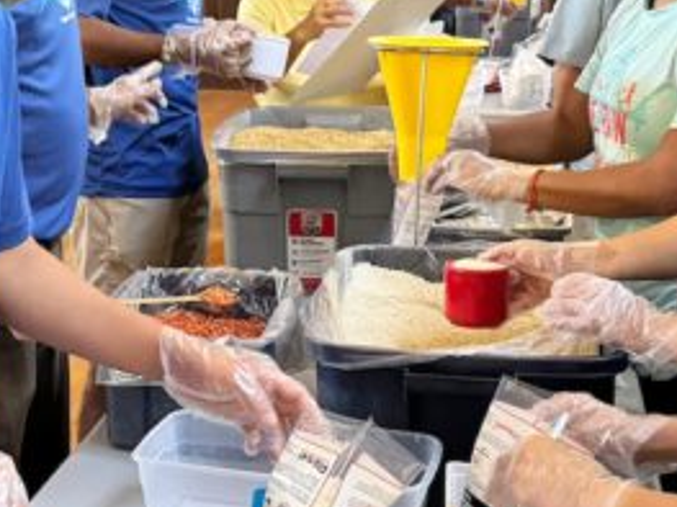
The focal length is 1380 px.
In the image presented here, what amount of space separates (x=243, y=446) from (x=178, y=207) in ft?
5.11

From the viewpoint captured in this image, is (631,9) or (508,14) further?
(508,14)

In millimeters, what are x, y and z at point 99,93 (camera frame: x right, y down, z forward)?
(-464, -311, 2654)

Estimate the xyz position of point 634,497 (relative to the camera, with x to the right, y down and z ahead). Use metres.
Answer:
(0.24, 0.20, 1.18)

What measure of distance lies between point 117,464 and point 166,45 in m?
1.35

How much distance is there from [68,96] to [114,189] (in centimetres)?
67

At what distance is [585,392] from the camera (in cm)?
145

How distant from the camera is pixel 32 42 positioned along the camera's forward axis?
213 centimetres

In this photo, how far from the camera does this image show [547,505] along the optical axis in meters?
1.22

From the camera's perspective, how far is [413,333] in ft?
5.25

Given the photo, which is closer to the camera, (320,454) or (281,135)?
(320,454)

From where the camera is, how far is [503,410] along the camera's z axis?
132 cm

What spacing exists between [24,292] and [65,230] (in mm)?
958

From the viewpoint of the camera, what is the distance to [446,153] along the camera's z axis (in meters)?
2.41

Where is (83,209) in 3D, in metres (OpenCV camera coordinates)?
(-0.55, -0.09, 2.96)

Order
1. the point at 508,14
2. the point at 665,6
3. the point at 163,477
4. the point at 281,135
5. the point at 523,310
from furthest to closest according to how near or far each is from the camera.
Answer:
the point at 508,14, the point at 281,135, the point at 665,6, the point at 523,310, the point at 163,477

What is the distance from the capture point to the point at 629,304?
159 cm

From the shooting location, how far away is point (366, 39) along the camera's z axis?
2549 millimetres

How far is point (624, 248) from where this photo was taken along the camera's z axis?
1.92 metres

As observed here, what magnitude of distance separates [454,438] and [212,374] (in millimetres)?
275

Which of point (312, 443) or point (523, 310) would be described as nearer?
point (312, 443)

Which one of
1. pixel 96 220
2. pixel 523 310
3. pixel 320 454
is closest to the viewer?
pixel 320 454

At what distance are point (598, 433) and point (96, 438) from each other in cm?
60
